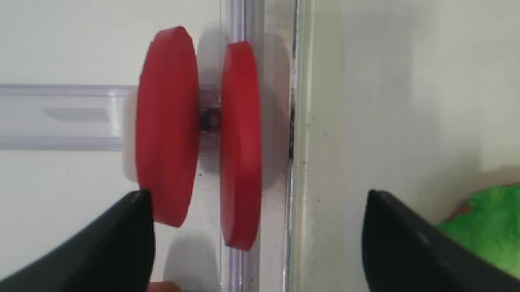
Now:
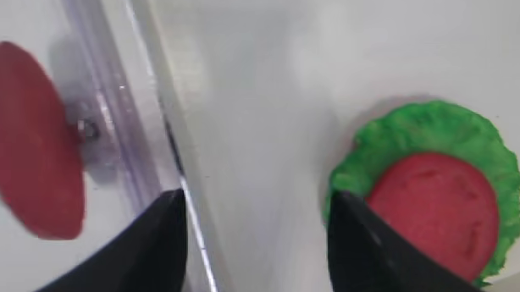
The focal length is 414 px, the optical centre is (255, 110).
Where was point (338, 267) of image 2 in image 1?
on the gripper
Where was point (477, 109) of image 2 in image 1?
out of view
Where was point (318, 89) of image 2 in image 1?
[439, 136]
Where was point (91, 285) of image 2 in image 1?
on the gripper
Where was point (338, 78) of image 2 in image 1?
[464, 130]
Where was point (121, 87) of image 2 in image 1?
hidden
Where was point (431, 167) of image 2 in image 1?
out of view
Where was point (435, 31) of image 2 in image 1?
out of view
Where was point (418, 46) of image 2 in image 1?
out of view
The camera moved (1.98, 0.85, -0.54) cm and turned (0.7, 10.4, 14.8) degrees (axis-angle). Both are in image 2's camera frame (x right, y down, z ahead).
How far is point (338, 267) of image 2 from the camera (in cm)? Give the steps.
In image 1: it moves with the camera, so can't triangulate
Depth ≈ 10.8 cm
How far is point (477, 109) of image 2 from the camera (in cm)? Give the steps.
In image 1: out of view, so can't triangulate
Depth ≈ 26.3 cm
